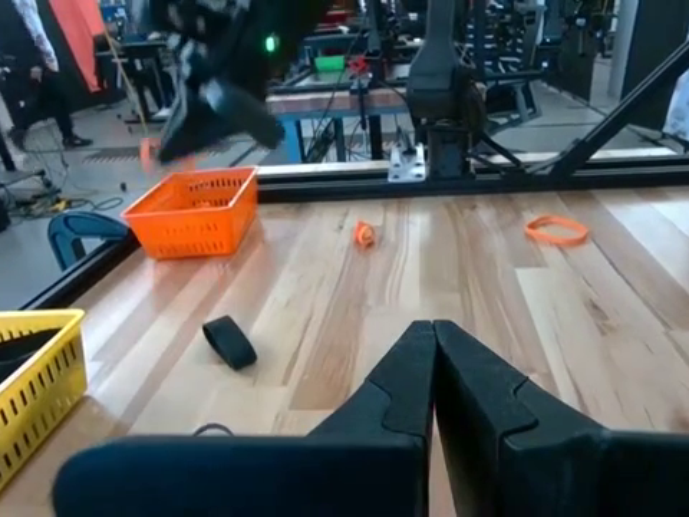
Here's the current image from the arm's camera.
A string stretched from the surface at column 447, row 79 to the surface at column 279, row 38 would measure twenty-four centimetres.
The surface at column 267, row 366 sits thirty-four centimetres from the camera.
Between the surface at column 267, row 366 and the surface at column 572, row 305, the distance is twenty-four centimetres.
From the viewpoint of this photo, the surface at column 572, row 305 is thirty-five centimetres away.
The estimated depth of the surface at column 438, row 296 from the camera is thirty-nine centimetres.
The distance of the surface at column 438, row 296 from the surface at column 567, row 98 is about four hundred eighty-eight centimetres.
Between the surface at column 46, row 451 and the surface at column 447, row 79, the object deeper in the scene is the surface at column 447, row 79.
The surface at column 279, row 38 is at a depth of thirty-six centimetres.
